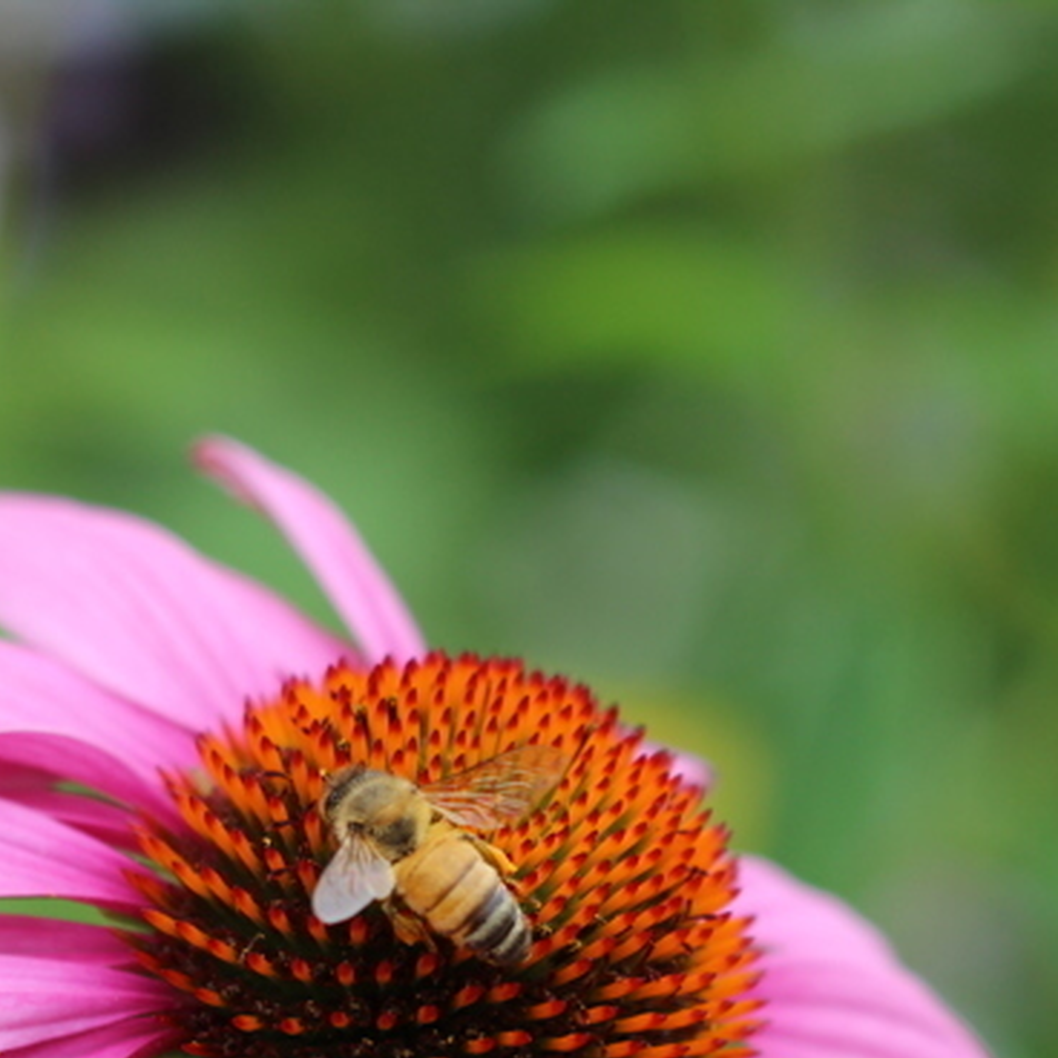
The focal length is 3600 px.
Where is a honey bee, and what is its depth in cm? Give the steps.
Position in the image: (435, 849)
Opposite edges: (314, 886), (556, 786)
Span in the image = sqrt((556 - 314)^2 + (886 - 786)^2) = 262 px
Actual span ≈ 1.4 cm
Distance = focal length * actual span / span in the image = 3600 * 1.4 / 262 = 19.2 cm
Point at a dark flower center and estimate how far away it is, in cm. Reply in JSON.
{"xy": [429, 996], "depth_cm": 20.0}
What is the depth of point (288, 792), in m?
0.202
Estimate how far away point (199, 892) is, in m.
0.200
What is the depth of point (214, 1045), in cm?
19.5
